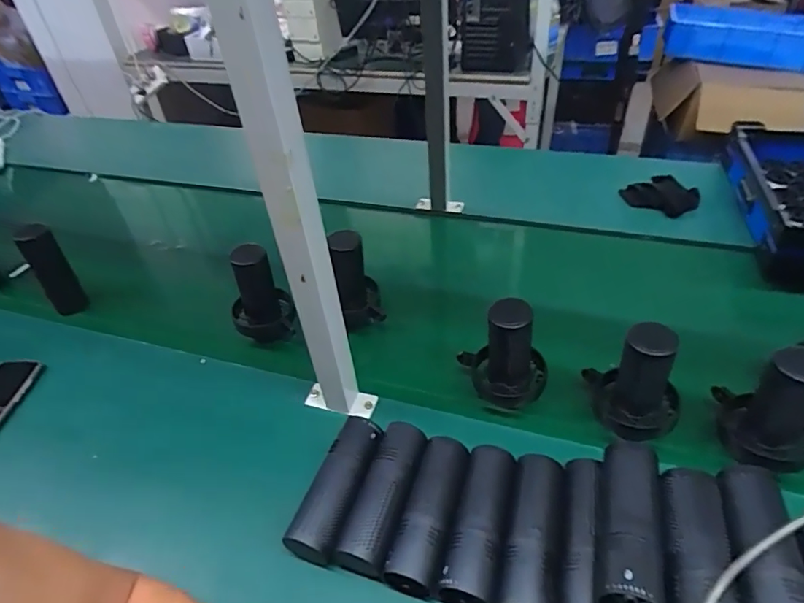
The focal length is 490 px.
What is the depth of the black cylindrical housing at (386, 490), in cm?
56.8
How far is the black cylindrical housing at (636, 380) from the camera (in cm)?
60.2
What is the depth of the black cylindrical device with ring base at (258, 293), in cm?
77.9
